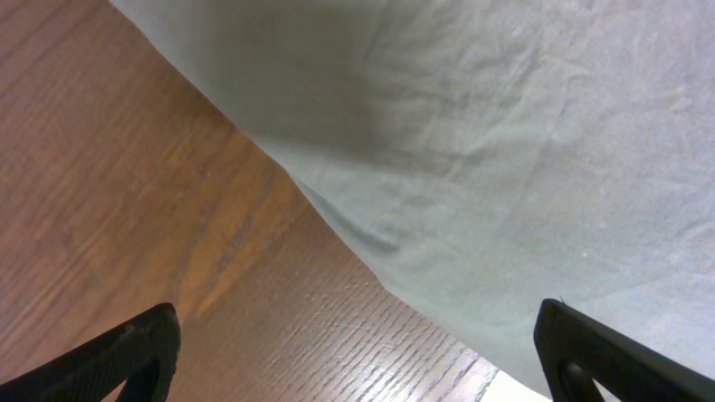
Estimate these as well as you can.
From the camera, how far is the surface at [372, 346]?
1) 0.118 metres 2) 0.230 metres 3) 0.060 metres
2
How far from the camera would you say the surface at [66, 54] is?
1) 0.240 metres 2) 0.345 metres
1
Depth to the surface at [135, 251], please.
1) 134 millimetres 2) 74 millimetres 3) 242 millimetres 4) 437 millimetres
3
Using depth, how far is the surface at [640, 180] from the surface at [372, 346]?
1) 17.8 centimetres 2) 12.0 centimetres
1
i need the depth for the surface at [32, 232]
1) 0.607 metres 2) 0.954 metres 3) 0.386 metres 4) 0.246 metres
4
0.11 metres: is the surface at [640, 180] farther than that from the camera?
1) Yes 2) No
1
